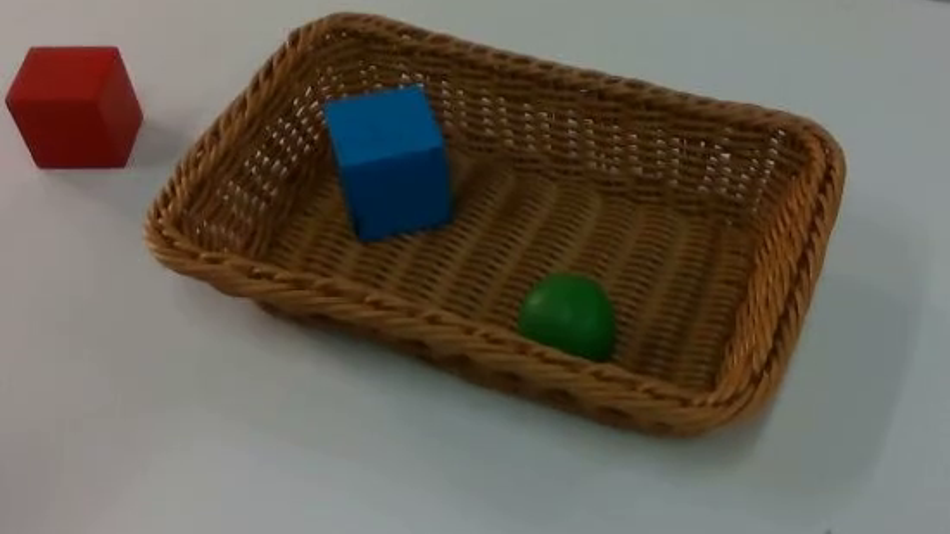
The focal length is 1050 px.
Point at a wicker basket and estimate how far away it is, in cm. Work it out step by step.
Pixel: (760, 313)
Edge pixels: (207, 128), (810, 300)
Size in the image = √((810 - 207)² + (300 - 128)²) = 627 px
Real size ≈ 29.9 cm
Distance from the camera = focal length · real size / size in the image = 1050 · 29.9 / 627 = 50.1 cm
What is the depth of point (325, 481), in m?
0.456
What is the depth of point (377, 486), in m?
0.454
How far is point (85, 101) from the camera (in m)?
0.556
